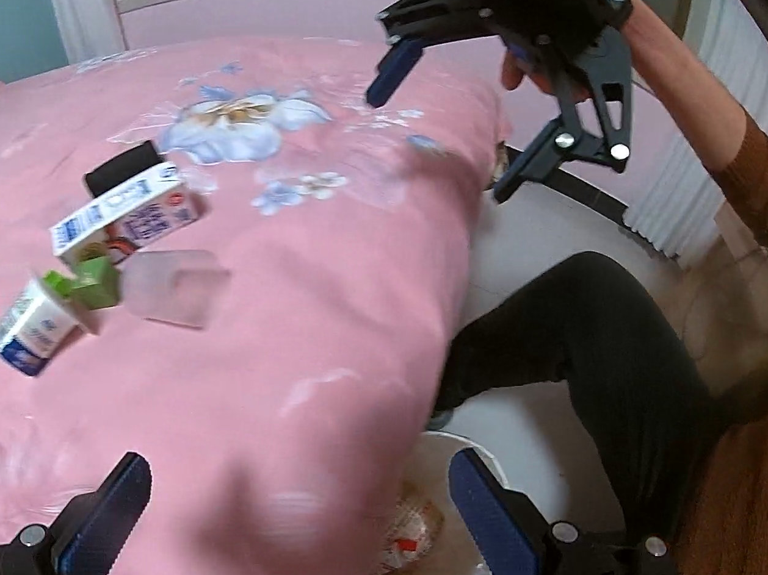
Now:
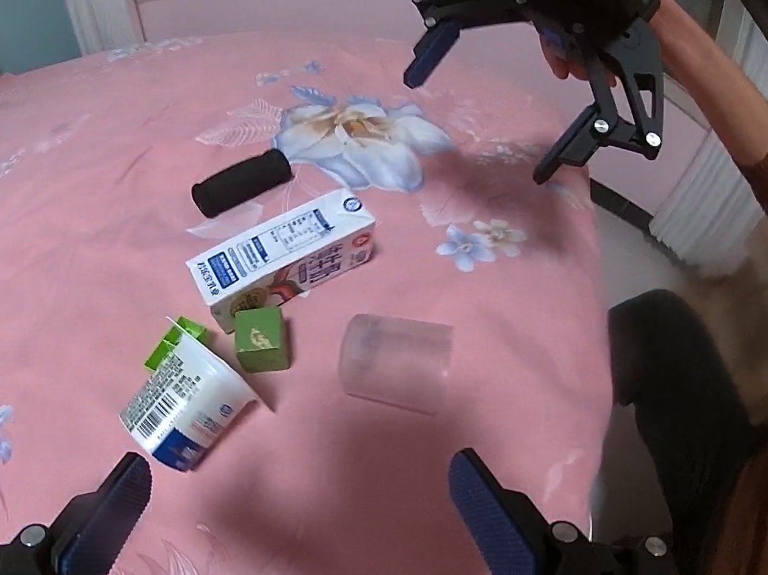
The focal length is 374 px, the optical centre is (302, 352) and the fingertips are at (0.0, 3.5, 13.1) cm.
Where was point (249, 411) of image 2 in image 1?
[77, 333]
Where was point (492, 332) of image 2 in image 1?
[273, 262]
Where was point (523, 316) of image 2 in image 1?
[316, 247]
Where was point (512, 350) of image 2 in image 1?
[289, 275]
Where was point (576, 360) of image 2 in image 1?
[377, 288]
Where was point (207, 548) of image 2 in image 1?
[28, 434]
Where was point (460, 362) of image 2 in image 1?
[233, 287]
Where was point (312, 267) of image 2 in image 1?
[139, 225]
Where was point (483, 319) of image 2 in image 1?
[267, 251]
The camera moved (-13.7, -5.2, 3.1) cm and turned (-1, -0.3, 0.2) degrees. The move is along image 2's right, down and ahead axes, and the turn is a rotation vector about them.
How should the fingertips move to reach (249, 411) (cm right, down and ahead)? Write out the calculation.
Match in image 1: (77, 333)
Lens distortion: too large to triangulate
Depth by eye ≈ 21.9 cm
Right of the camera = (x − centre x) × depth ÷ focal length = (249 − 302) × 21.9 ÷ 374 = -3.1 cm
Down from the camera = (y − centre y) × depth ÷ focal length = (411 − 352) × 21.9 ÷ 374 = 3.5 cm
From the fingertips = (right, down, depth) − fingertips = (-3.1, 3.5, 21.9) − (0.0, 3.5, 13.1) = (-3.1, 0.0, 8.8) cm
Between the fingers? no
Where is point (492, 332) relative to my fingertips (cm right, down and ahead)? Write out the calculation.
Match in image 1: (273, 262)
Lens distortion: too large to triangulate
Depth by eye ≈ 21.4 cm
Right of the camera ≈ 12.0 cm
Down from the camera ≈ -1.2 cm
From the fingertips = (right, down, depth) − fingertips = (12.0, -1.2, 21.4) − (0.0, 3.5, 13.1) = (12.0, -4.7, 8.3) cm
Between the fingers? no
